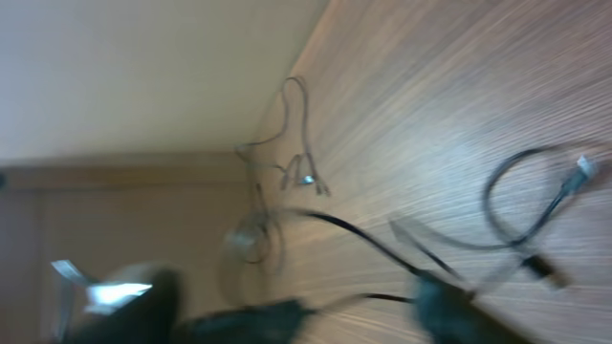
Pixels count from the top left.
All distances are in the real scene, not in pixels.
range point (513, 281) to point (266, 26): 535 mm.
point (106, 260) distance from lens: 889 mm.
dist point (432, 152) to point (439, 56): 102 mm.
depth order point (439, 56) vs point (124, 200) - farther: Point (124, 200).
